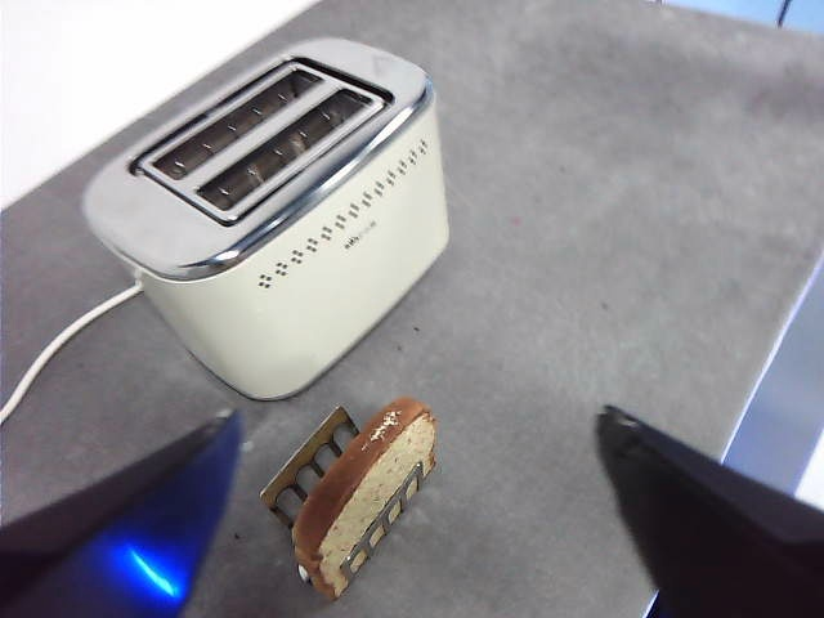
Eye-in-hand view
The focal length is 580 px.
jaw alignment to the bread at (367,491) = 1.2 in left, then 5.2 in down.
end effector advance needed to reach the toaster at (291,219) = 9.7 in.
the toaster at (291,219) lateral side vs the fingertips = Left.
